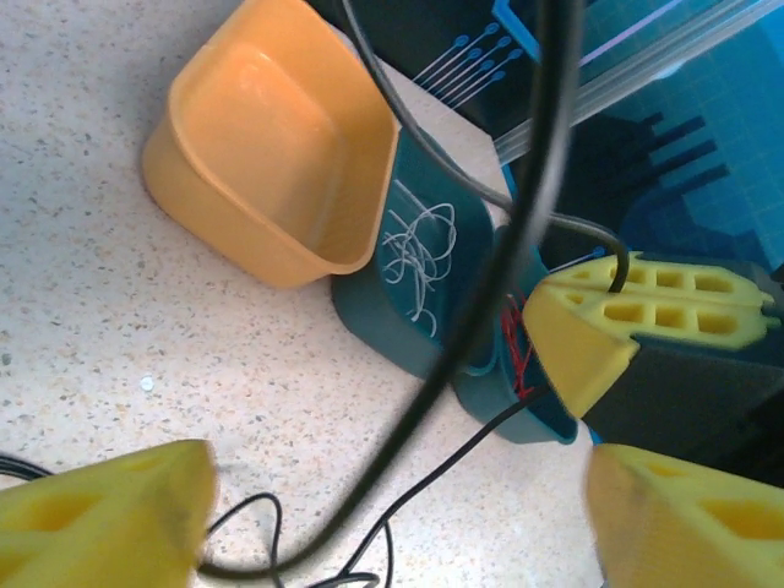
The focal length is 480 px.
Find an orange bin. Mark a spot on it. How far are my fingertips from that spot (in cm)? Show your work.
Where the fingertips would meet: at (398, 468), depth ≈ 9.3 cm
Orange bin: at (267, 158), depth ≈ 39.2 cm
Ahead = object depth - fingertip depth = 39.2 - 9.3 = 29.9 cm
Right of the fingertips ≈ -10.4 cm
Down from the fingertips ≈ -14.5 cm
Distance = √(ahead² + right² + down²) = √(29.9² + (-10.4)² + (-14.5)²) = 34.8 cm
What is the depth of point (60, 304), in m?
0.240
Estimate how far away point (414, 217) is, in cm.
53.9
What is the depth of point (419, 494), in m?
0.389
